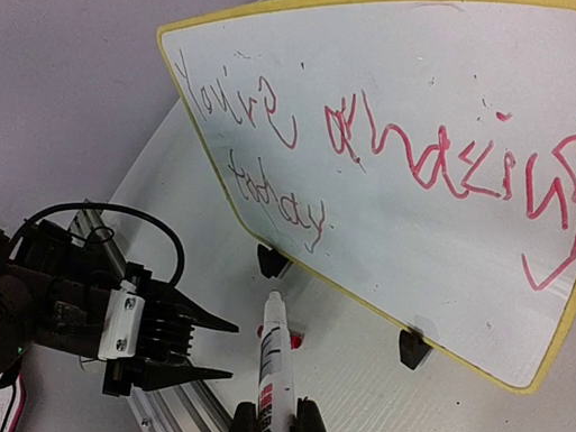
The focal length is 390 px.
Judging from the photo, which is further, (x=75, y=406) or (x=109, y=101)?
(x=109, y=101)

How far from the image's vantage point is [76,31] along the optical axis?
54.6 cm

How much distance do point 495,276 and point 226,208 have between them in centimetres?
34.6

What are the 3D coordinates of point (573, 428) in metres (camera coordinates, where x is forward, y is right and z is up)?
(0.170, 0.179, -0.131)

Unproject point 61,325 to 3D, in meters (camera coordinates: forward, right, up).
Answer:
(0.236, -0.162, -0.078)

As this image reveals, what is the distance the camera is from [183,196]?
0.522m

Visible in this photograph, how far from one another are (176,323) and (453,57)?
0.600 ft

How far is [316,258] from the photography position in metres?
0.291

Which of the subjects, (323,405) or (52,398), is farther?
(52,398)

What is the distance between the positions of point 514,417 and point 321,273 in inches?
7.10

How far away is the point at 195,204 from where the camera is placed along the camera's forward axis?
19.50 inches

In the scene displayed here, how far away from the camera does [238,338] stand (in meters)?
0.357

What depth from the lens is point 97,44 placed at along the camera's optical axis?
577 mm

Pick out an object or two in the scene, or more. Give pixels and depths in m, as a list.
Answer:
- white marker [273, 366]: 0.109 m

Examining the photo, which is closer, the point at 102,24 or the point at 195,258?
the point at 195,258

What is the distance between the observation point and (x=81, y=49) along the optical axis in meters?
0.564

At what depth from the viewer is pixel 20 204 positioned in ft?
1.947

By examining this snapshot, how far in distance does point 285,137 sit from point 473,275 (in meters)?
0.125
